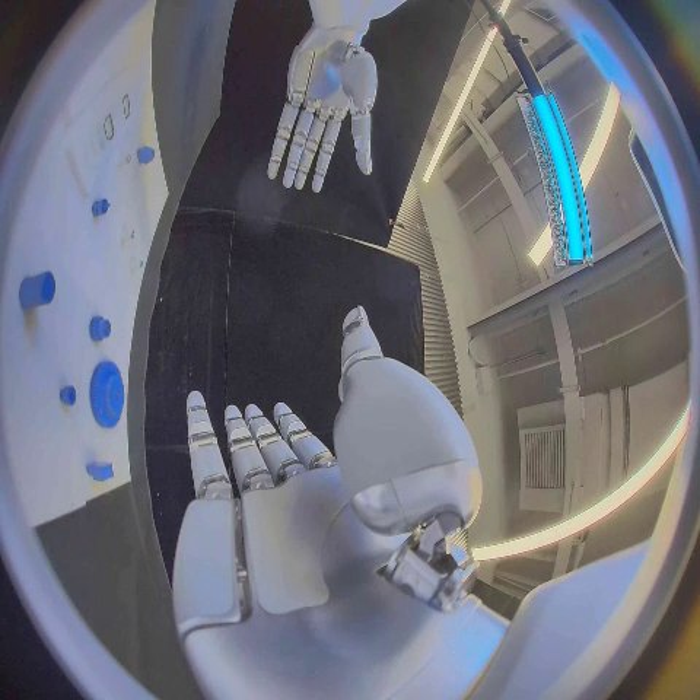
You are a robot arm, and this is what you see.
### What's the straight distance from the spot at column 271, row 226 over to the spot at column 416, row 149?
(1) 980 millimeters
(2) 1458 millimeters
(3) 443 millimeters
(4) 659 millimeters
(1) 980 millimeters

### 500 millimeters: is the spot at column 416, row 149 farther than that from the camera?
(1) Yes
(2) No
(1) Yes

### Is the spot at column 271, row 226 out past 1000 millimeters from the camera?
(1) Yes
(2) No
(2) No

